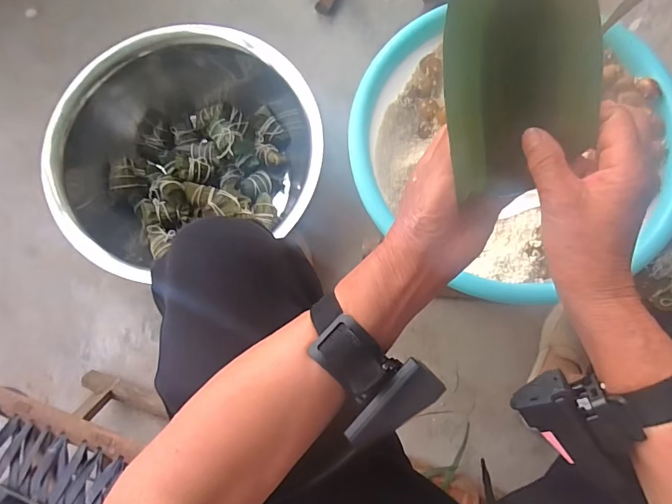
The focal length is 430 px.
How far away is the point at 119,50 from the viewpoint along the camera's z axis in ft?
2.574

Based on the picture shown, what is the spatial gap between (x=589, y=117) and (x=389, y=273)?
0.519 feet

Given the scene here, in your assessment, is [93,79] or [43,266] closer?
[93,79]

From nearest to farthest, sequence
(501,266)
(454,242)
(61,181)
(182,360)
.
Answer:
1. (454,242)
2. (182,360)
3. (501,266)
4. (61,181)

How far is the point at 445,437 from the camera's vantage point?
73.0cm

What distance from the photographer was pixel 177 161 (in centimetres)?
83.1

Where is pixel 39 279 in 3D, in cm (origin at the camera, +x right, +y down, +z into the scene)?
(-57.0, 5.7, 84.4)

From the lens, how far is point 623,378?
0.809ft

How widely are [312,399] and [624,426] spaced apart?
188mm

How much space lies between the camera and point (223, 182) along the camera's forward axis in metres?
0.838

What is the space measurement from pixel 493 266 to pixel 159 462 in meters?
0.386

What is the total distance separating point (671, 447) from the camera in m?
0.230

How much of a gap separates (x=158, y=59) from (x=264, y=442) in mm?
829

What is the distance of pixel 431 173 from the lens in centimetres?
29.6

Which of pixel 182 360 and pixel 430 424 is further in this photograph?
pixel 430 424

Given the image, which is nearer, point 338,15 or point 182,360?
point 182,360

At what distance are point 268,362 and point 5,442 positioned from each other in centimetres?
47.6

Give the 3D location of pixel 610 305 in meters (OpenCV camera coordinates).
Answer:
(0.167, 0.033, 0.252)

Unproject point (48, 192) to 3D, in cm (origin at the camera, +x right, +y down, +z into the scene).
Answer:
(-47.3, -9.5, 73.1)

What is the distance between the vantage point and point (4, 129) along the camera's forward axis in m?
0.914

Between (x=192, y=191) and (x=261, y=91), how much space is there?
0.256 meters

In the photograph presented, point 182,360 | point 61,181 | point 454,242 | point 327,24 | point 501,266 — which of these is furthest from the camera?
point 327,24

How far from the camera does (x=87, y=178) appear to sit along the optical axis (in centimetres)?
77.5
